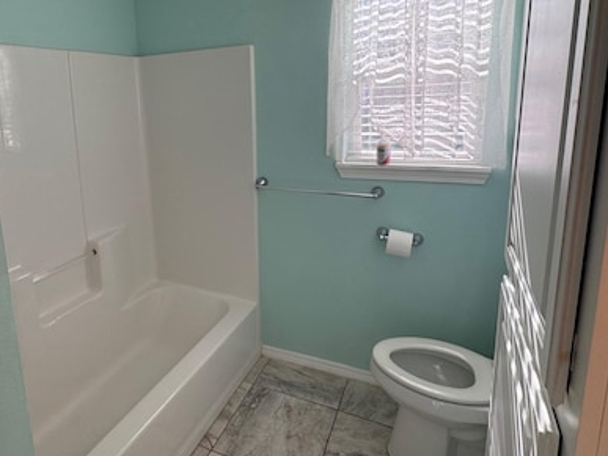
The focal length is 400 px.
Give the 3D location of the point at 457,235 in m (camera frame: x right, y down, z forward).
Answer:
(0.67, 0.01, 2.01)

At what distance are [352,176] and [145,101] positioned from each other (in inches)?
51.0

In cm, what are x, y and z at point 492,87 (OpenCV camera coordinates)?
(73, -58, 171)

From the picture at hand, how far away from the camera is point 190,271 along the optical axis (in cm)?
250

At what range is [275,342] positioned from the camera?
99.0 inches

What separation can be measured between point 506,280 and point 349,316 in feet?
4.01

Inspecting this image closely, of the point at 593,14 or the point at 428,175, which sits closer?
the point at 593,14

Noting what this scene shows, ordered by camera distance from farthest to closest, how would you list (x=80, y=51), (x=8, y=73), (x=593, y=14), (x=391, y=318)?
1. (x=391, y=318)
2. (x=80, y=51)
3. (x=8, y=73)
4. (x=593, y=14)

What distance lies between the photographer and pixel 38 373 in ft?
5.90

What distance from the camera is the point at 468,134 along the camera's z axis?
1.84 meters

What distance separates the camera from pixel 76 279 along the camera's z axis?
2.01 m

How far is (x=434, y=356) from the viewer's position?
6.70 ft

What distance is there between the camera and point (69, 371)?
6.48 feet

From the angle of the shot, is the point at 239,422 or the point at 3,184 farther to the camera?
the point at 239,422

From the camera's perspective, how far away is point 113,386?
2129 mm

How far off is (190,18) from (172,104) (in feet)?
1.61

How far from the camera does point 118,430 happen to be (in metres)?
1.48

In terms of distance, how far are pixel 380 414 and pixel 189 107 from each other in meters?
1.85

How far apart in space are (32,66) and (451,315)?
7.44ft

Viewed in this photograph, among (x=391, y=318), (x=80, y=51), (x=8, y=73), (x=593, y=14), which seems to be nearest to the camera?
(x=593, y=14)

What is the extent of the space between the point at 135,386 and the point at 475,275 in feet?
5.84

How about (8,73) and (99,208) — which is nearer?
(8,73)

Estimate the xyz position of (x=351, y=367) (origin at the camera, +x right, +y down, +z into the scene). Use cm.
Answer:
(22, 73, 242)
